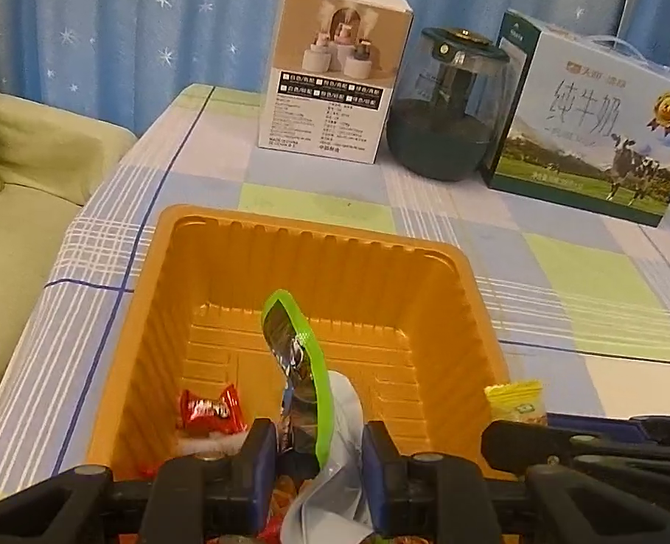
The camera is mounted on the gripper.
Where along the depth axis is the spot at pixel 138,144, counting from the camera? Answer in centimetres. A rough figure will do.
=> Roughly 54 centimetres
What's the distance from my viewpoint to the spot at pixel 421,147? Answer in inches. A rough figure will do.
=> Roughly 23 inches
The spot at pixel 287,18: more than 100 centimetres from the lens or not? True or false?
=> False
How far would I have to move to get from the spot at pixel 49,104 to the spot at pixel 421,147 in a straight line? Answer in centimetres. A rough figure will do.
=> Roughly 92 centimetres
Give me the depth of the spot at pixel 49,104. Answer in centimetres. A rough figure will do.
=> Roughly 108 centimetres
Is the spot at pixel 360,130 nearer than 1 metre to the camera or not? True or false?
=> True
